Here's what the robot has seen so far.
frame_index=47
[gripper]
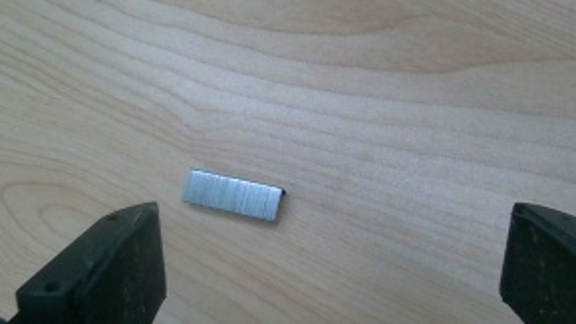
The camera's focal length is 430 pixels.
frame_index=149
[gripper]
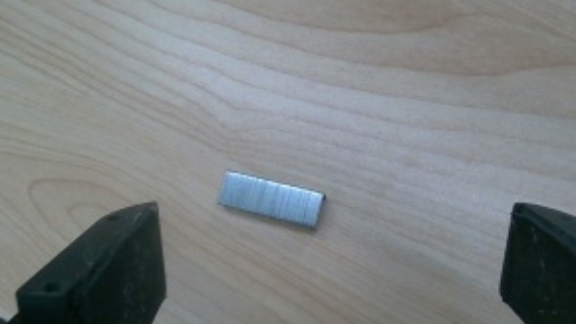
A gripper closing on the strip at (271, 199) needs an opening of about 1.2 cm.
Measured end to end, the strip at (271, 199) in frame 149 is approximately 3.7 cm.
